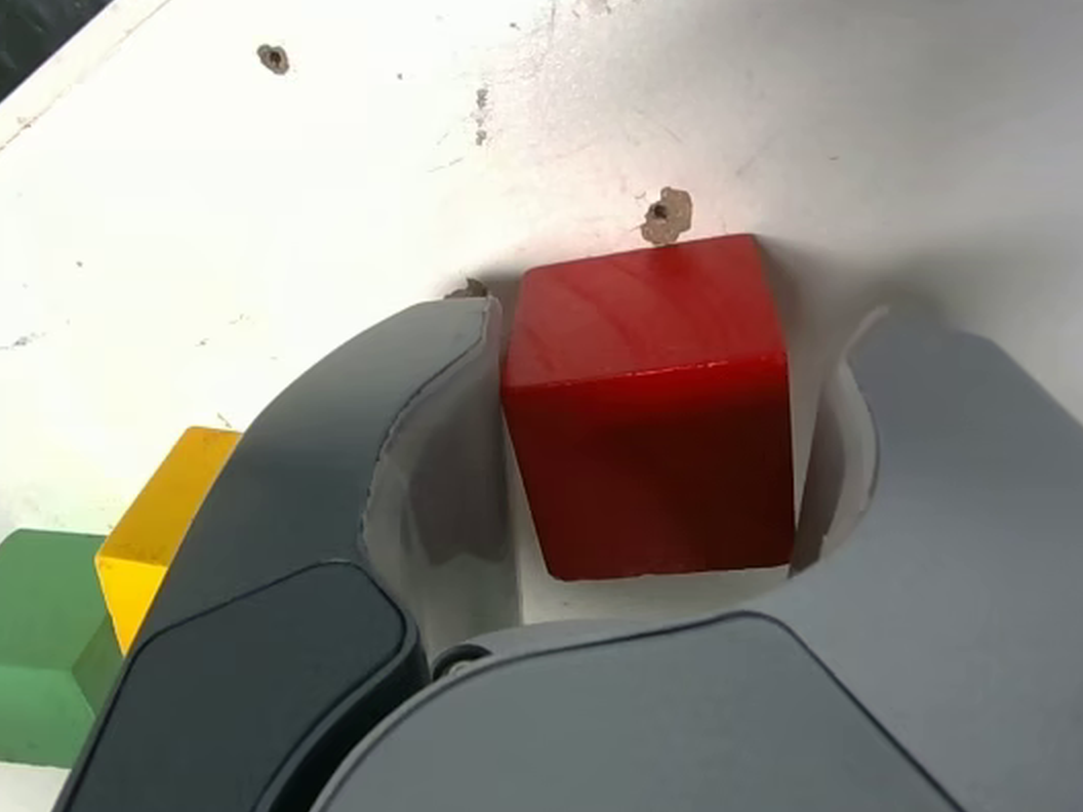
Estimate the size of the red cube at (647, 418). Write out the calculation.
Real size ≈ 5.3 cm
Edge pixels: (635, 251), (658, 572)
Size in the image = √((658 - 635)² + (572 - 251)²) = 322 px
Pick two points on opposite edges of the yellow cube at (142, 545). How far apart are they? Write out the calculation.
Real size ≈ 4.2 cm
Edge pixels: (109, 609), (203, 429)
Size in the image = √((203 - 109)² + (609 - 429)²) = 203 px
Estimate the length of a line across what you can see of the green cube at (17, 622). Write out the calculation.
Real size ≈ 5.4 cm
Edge pixels: (6, 759), (26, 530)
Size in the image = √((26 - 6)² + (759 - 530)²) = 230 px
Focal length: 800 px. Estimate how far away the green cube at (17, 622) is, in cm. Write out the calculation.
Depth = focal length × real size / size in the image = 800 × 5.4 / 230 = 18.8 cm
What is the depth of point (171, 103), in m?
0.138
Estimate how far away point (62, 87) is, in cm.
13.8
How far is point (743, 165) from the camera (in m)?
0.131
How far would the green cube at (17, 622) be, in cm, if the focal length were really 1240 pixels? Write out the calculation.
Depth = focal length × real size / size in the image = 1240 × 5.4 / 230 = 29.1 cm
